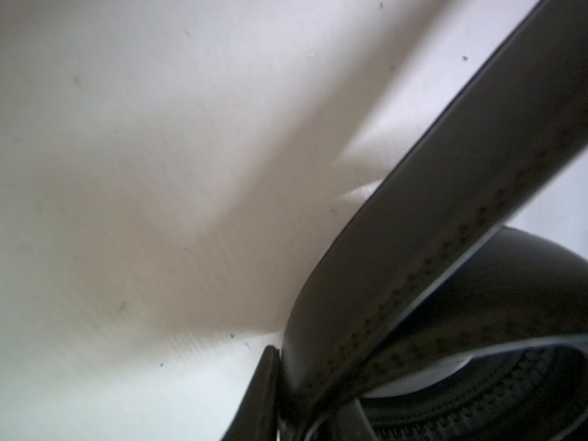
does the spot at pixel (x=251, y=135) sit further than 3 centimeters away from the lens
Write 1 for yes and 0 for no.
1
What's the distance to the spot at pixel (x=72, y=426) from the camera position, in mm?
105 millimeters
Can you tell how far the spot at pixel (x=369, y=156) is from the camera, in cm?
8.2 centimeters
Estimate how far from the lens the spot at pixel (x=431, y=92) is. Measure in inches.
3.0 inches
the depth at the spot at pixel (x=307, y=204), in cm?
8.6 centimeters
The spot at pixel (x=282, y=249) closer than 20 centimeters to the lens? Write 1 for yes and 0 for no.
1
